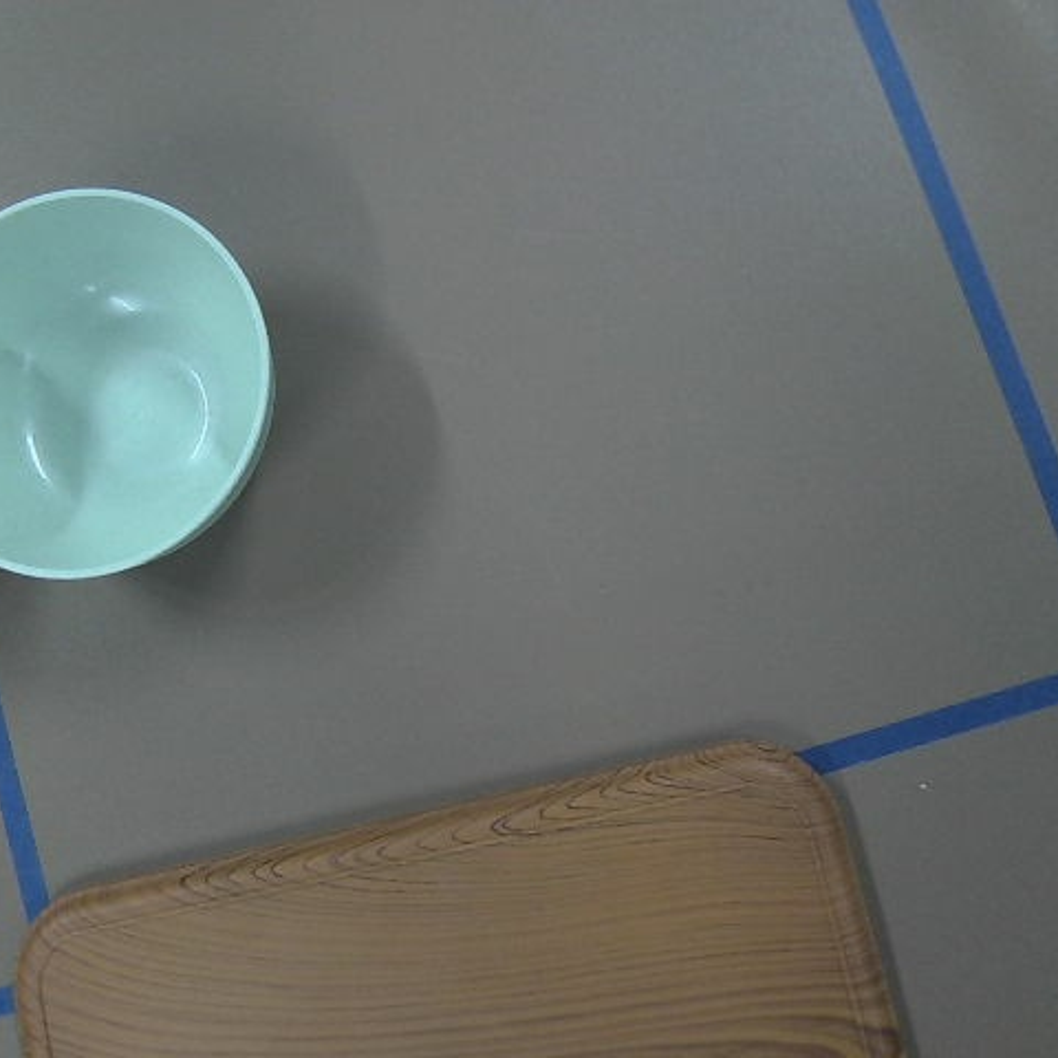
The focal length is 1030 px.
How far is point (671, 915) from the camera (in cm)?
34.7
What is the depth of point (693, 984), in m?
0.344
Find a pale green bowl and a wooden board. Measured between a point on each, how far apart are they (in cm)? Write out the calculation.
Pale green bowl: at (78, 397), depth ≈ 39.3 cm
Wooden board: at (666, 904), depth ≈ 34.8 cm
Gap across the image ≈ 28.0 cm
Depth gap = 39.3 - 34.8 = 4.5 cm
Distance = √(gap across the image² + depth gap²) = √(28.0² + 4.5²) = 28.4 cm
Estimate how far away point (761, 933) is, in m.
0.344
